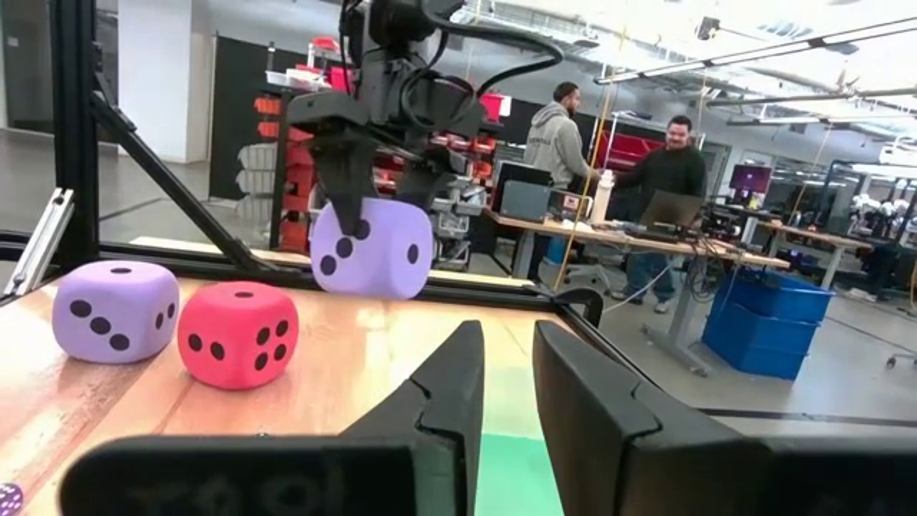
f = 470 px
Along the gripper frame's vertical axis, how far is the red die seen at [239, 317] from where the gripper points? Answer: 138 mm down
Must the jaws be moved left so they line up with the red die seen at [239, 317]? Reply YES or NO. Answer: YES
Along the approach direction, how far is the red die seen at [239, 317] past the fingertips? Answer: 279 mm
